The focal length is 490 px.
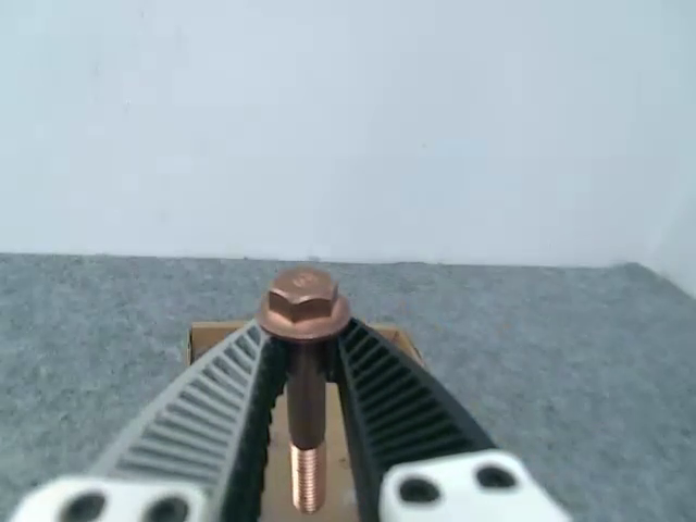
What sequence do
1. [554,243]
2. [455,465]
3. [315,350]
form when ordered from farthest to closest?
[554,243] > [315,350] > [455,465]

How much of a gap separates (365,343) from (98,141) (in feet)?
1.582

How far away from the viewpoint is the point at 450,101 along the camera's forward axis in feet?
1.779

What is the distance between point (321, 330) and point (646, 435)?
45.8 cm

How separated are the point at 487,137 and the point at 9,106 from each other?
0.495 m

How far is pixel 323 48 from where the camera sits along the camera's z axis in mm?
487

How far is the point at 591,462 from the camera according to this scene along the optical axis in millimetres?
408

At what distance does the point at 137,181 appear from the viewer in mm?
521

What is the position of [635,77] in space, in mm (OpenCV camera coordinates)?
(335, -219, 572)

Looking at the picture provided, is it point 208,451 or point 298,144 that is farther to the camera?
point 298,144

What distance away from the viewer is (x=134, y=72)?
0.467 m

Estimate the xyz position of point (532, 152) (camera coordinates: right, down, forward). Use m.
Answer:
(0.226, -0.138, 0.600)

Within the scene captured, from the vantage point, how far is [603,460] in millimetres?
413

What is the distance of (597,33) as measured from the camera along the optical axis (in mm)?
533

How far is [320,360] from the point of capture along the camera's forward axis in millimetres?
118

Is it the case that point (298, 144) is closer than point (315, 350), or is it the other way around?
point (315, 350)

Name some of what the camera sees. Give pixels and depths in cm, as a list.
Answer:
- copper bolt (306, 310): 11.2 cm

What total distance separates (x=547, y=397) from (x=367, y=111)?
0.341 m
